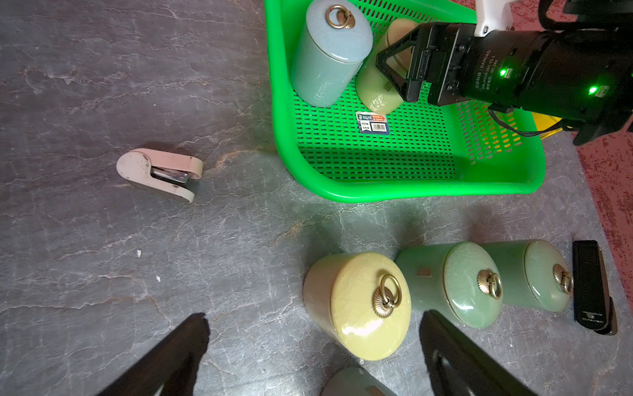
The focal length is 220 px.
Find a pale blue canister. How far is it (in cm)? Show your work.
Pixel: (337, 40)
Edges: (298, 44), (362, 61)
Apparent size = √((362 - 298)² + (61 - 44)²) = 66 px
True size ≈ 7.4 cm
Distance from the camera = focal length × true size / apparent size = 220 × 7.4 / 66 = 24.7 cm
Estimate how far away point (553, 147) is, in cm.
51.3
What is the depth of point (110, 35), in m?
0.249
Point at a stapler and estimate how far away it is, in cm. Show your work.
Pixel: (159, 171)
Edges: (152, 189), (164, 151)
Apparent size = √((164 - 152)² + (189 - 151)²) = 40 px
True size ≈ 3.7 cm
Distance from the camera = focal length × true size / apparent size = 220 × 3.7 / 40 = 20.4 cm
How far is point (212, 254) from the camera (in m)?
0.232
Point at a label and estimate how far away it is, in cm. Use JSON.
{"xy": [372, 122], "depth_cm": 34.2}
